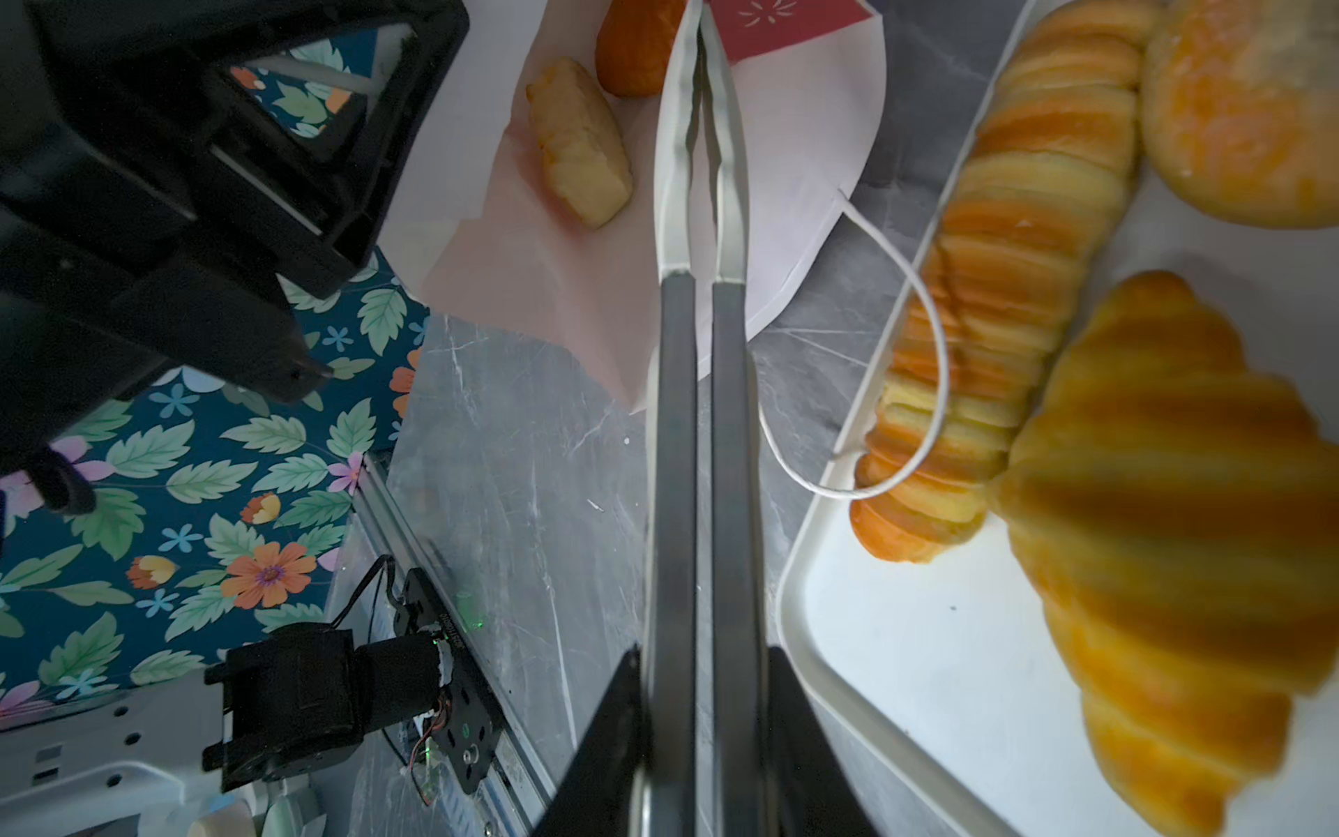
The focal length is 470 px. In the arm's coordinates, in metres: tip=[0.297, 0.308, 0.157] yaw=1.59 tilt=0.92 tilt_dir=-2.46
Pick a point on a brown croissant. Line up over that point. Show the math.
Brown croissant: pixel (1164, 498)
Going straight down, the gripper lands at: (901, 585)
Error right in the image ≈ 0.082 m
Error up in the image ≈ 0.031 m
Image right, in the arm's axes = (cos(yaw), sin(yaw)) = (cos(1.59), sin(1.59)) = (-0.019, 1.000)
Image up, in the arm's axes = (-sin(yaw), cos(yaw)) = (-1.000, -0.019)
Move = error right * image right + error up * image up = 0.082 * (-0.019, 1.000) + 0.031 * (-1.000, -0.019) = (-0.033, 0.081) m
New position = tip + move = (0.297, 0.308) + (-0.033, 0.081) = (0.264, 0.389) m
Length of the move = sqrt((-0.033)^2 + 0.081^2) = 0.087 m
Lined up before moving (within 0.02 m)? 0.087 >= 0.02, so no
